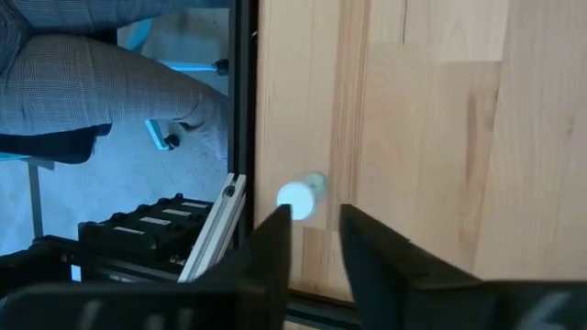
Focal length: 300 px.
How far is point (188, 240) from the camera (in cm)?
38.4
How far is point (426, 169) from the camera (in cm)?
23.5
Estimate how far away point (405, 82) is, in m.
0.231
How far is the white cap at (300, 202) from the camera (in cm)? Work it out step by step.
Actual span ~ 2.6 cm
Endpoints: (284, 186), (311, 213)
Apparent span = sqrt((311 - 284)**2 + (213 - 186)**2) = 38 px
Depth = focal length * actual span / apparent span = 300 * 2.6 / 38 = 20.5 cm
